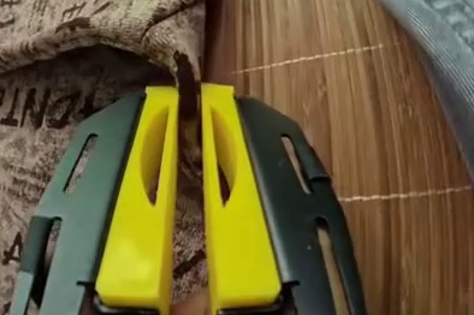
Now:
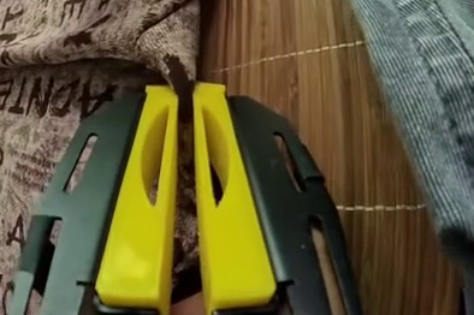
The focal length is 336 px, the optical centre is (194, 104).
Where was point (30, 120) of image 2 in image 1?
[26, 133]
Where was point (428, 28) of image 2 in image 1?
[468, 25]
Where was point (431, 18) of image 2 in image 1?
[468, 18]
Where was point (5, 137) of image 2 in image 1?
out of view
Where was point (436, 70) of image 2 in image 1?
out of view
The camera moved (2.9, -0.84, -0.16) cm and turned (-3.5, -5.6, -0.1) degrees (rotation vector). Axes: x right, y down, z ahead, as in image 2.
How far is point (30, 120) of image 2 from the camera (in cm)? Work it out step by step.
Same point in image 1: (26, 133)
Lens distortion: too large to triangulate
Estimated depth ≈ 24.3 cm
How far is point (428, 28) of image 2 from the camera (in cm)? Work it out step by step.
Same point in image 1: (468, 25)
Lens distortion: too large to triangulate
Estimated depth ≈ 6.4 cm
